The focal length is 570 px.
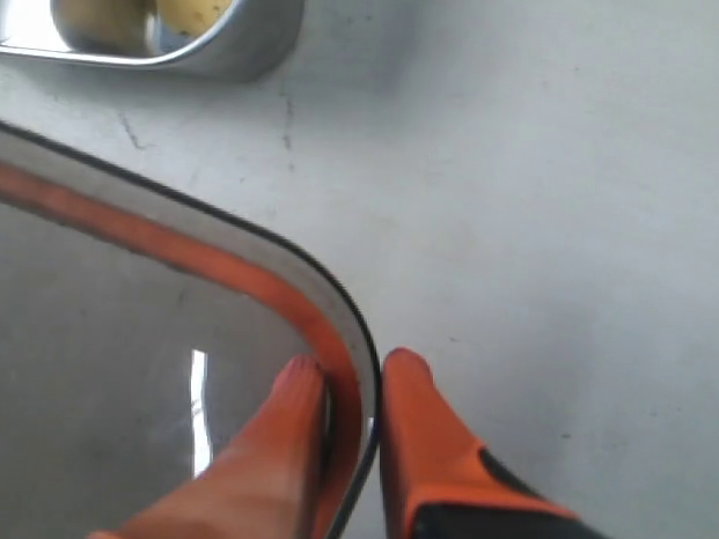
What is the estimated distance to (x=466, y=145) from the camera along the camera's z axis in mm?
213

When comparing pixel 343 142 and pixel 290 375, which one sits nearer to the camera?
pixel 290 375

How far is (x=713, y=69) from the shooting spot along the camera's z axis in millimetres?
190

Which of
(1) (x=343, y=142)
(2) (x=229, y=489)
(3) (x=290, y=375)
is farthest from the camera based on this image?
(1) (x=343, y=142)

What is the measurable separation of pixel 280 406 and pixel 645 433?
6.25 inches

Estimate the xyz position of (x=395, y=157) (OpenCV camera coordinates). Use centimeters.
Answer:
(1.4, -4.3, 22.0)

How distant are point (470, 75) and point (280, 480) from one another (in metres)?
0.177

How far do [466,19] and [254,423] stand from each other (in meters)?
0.178

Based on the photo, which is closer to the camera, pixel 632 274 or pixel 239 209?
pixel 632 274

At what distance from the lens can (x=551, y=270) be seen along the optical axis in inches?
8.13

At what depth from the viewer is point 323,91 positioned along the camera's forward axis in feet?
0.743

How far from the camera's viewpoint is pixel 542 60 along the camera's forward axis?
0.204m

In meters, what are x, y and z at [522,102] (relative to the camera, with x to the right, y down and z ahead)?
(0.060, -0.061, 0.207)

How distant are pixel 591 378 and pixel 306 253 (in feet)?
0.380

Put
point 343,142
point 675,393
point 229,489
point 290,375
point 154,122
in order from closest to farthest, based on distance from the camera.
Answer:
point 229,489 → point 290,375 → point 675,393 → point 343,142 → point 154,122

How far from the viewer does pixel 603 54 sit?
199 millimetres

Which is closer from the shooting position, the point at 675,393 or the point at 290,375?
the point at 290,375

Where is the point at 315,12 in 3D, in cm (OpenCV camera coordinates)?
(-1.8, -10.3, 22.6)

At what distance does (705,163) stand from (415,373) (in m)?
0.147

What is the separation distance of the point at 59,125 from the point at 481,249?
0.197m

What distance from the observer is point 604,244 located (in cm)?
20.2

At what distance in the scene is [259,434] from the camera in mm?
85

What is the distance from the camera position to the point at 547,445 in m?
0.210
